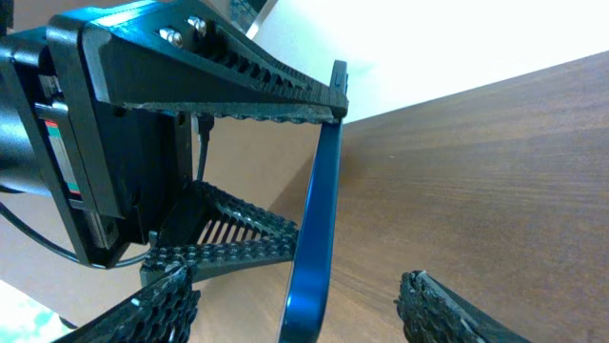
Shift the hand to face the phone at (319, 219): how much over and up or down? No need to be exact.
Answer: The lateral and vertical move bringing the gripper in line with the phone at (319, 219) is 0 cm to the right and 3 cm up.
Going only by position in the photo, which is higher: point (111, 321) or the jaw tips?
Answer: The jaw tips are higher in the photo.
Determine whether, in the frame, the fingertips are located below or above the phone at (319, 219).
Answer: The fingertips appear below the phone at (319, 219) in the frame.
